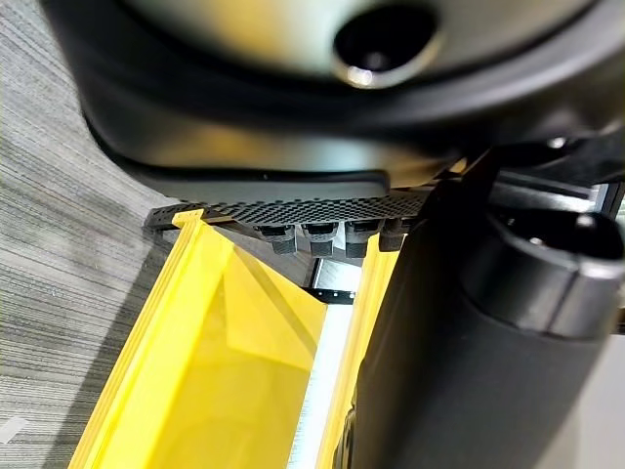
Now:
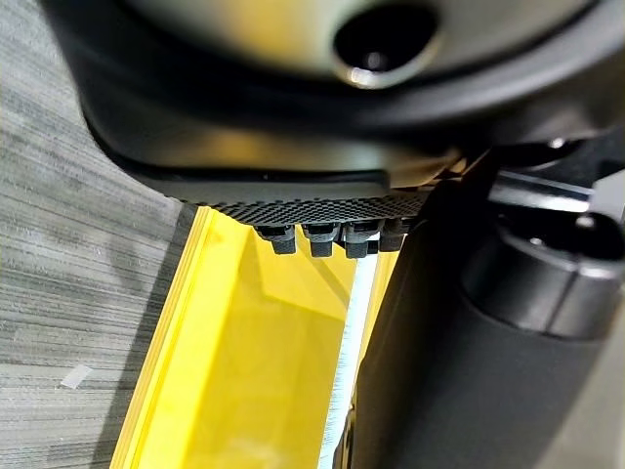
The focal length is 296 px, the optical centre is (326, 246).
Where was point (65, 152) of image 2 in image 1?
[33, 189]
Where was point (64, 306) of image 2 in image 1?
[6, 351]
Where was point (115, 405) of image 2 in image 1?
[50, 462]
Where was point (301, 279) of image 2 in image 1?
[268, 328]
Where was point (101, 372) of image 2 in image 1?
[38, 425]
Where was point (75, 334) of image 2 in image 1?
[14, 382]
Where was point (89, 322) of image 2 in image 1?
[31, 370]
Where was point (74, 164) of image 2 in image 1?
[40, 201]
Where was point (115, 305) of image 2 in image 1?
[63, 350]
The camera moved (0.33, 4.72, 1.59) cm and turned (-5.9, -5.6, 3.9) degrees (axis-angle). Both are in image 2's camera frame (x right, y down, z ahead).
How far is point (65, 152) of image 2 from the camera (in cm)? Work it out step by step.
In image 1: (33, 189)
Lens distortion: small
Without the rotation = (33, 189) rotated by (5.9, 5.6, -3.9) degrees = (76, 181)
Parallax in y = 181 − 152 = 29 px
Pixels from centre = 181 − 246 = -65 px
Depth = (focal length × move down − pixels from centre × move ahead) / parallax = (296 × 4.72 − (-65) × 1.59) / 29 = (1397.12 − (-103.35)) / 29 = 1500.47 / 29 = 51.7 cm
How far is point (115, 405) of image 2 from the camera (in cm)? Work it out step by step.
In image 1: (50, 462)
Lens distortion: too large to triangulate
Depth ≈ 60.4 cm
